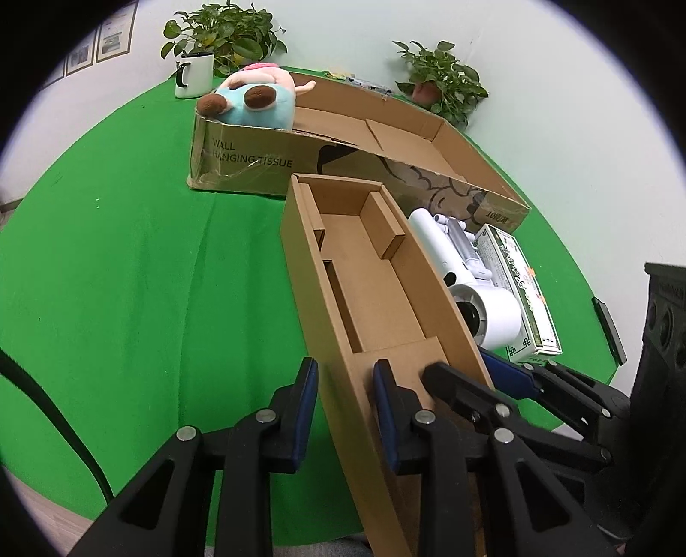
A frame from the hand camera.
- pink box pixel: No pink box in this image.
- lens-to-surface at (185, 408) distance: 4.5 inches.
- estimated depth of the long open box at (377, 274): 7.3 inches.
